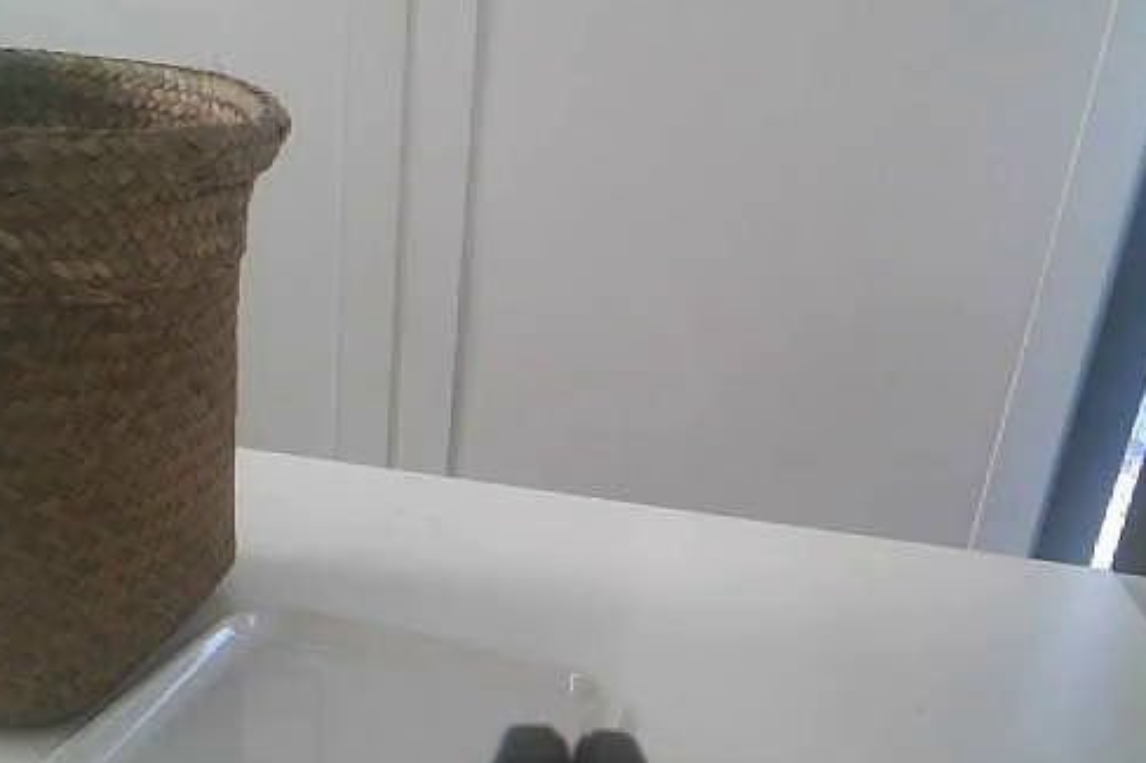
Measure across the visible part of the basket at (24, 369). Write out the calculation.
Physical size ≈ 30.0 cm
Edges: (56, 55), (56, 724)
Size in the image = 724 − 55 = 669 px
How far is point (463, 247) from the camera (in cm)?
87.4
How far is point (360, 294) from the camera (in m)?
0.914
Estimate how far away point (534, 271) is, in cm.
86.8
